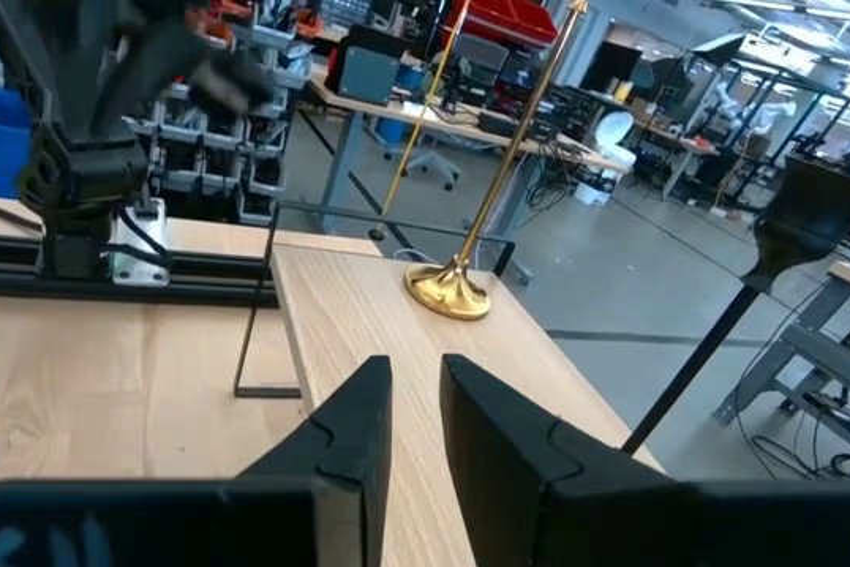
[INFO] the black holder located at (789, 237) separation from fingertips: 149 mm.
